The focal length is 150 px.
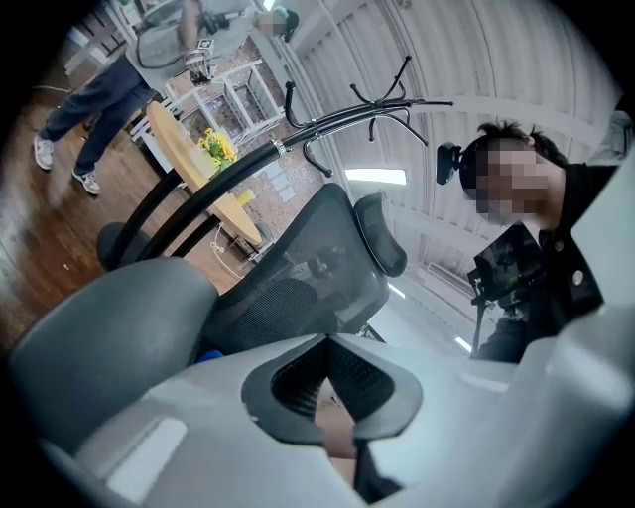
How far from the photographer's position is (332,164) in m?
2.897

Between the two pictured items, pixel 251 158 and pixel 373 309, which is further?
pixel 373 309

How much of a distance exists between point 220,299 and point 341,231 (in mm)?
347

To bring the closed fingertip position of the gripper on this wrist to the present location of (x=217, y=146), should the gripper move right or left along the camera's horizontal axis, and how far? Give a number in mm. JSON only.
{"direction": "left", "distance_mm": 379}

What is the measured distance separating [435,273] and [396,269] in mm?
2610

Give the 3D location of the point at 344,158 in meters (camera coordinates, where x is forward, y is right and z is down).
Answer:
(2.766, 0.477, -2.053)

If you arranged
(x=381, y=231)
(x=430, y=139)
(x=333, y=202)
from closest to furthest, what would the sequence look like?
1. (x=333, y=202)
2. (x=381, y=231)
3. (x=430, y=139)

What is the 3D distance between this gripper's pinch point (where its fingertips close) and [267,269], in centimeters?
24.2

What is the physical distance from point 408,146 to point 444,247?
171.1cm

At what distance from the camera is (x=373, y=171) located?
67.90 inches

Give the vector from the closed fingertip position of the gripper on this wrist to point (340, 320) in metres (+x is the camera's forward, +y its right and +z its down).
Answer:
(0.344, 0.053, 0.151)

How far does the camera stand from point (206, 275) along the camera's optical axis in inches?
50.06

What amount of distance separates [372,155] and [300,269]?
2756 millimetres

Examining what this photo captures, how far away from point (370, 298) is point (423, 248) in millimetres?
2703

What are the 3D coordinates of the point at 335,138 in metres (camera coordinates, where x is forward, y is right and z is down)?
(2.570, 0.285, -2.409)

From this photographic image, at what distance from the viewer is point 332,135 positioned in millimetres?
2557

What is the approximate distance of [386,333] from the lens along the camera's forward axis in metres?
3.352

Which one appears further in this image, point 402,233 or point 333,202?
point 402,233

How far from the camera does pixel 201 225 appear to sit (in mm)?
747

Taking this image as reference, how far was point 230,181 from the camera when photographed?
0.919ft

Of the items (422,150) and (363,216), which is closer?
(363,216)

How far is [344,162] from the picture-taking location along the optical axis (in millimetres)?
2841

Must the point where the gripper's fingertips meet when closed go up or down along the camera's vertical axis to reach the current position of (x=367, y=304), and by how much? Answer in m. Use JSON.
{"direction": "down", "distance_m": 0.116}

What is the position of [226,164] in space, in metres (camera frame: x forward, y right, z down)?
(0.478, -0.375, -0.367)

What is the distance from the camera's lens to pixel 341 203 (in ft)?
1.340

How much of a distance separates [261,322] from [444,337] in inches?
168.44

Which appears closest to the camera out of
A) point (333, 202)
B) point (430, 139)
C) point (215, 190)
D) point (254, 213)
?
point (215, 190)
